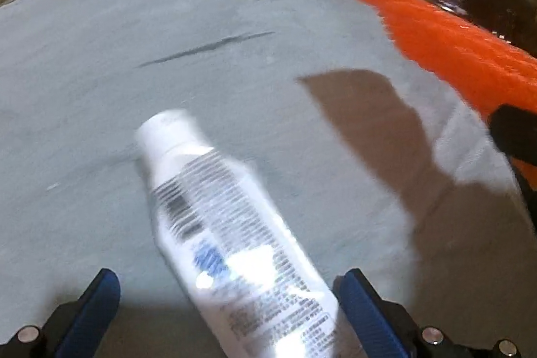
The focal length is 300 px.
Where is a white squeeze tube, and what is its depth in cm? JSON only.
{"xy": [278, 323], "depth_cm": 10.1}
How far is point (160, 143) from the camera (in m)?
0.126
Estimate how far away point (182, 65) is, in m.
0.189
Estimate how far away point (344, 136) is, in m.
0.155
